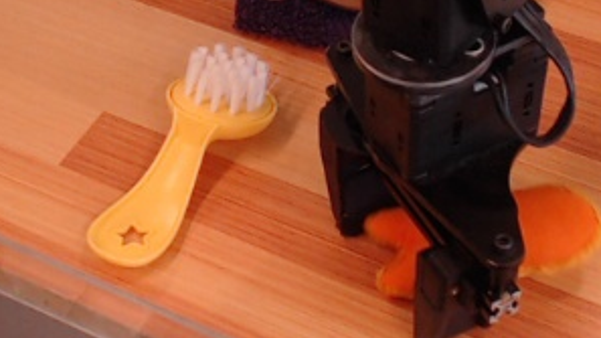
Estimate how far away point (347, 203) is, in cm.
42.2
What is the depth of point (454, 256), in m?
0.36
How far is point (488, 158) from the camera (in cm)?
36.9
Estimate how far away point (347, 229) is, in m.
0.43
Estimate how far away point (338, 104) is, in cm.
40.9
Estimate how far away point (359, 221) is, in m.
0.43
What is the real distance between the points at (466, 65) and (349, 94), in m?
0.07
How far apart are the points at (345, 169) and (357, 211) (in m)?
0.03
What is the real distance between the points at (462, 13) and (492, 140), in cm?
5.7
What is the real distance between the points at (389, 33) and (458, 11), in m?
0.02
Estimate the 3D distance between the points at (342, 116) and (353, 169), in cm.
1.9
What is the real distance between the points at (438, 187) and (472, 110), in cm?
2.6
